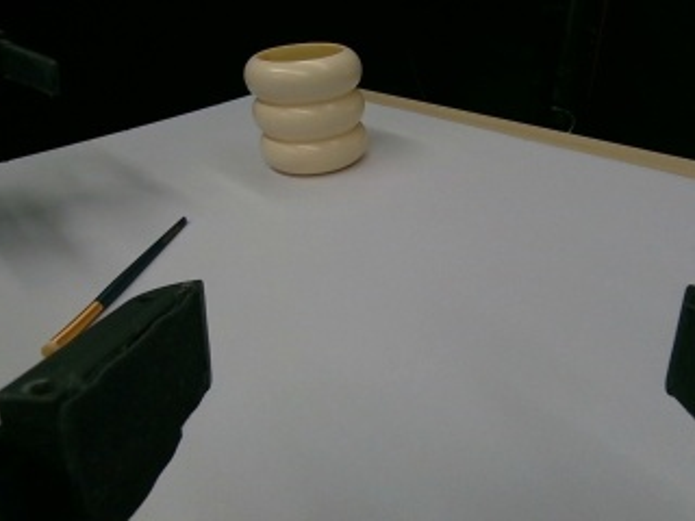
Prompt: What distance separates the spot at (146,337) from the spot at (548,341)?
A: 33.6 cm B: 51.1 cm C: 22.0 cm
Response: C

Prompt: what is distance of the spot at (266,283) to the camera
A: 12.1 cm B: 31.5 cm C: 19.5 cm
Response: B

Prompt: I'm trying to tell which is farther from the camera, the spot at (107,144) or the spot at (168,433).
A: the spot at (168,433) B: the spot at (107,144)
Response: B

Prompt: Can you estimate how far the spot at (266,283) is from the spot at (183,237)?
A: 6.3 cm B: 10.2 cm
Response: B

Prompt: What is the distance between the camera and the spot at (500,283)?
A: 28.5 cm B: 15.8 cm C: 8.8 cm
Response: A

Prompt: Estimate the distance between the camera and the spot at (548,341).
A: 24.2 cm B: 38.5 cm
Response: A

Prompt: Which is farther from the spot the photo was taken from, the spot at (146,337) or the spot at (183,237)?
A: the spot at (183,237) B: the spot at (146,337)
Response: A

